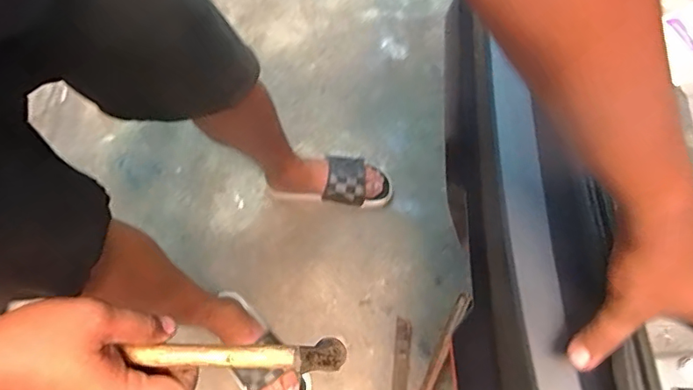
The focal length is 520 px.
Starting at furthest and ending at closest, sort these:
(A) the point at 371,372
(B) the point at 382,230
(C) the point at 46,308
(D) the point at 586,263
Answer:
(B) the point at 382,230
(A) the point at 371,372
(D) the point at 586,263
(C) the point at 46,308

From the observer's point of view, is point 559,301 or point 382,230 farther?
point 382,230

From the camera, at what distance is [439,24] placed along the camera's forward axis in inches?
52.64

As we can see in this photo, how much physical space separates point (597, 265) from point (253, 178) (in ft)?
3.058

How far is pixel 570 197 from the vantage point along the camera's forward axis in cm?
44.8

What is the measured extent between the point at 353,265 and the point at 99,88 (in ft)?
1.935

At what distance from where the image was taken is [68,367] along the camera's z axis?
13.48 inches

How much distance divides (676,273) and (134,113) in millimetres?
689

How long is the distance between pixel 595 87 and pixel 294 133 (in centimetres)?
104.1

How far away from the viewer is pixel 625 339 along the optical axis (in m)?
0.360

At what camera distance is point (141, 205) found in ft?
4.101

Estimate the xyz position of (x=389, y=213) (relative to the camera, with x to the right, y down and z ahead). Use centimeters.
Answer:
(10.0, 4.3, 116.3)

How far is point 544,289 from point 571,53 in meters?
0.231

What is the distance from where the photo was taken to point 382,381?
997 mm

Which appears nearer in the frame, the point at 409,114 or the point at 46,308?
the point at 46,308

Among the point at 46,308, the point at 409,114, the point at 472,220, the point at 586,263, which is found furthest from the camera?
the point at 409,114

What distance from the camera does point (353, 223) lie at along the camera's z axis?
1.169m

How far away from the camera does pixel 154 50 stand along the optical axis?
0.721 metres

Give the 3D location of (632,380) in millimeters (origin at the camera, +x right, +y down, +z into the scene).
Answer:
(210, 136, 354)

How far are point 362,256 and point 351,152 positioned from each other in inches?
10.43

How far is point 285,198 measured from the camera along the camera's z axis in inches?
48.12

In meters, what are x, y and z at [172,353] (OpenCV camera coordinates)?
(-0.129, 0.120, 0.395)

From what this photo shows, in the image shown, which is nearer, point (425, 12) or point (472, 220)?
point (472, 220)
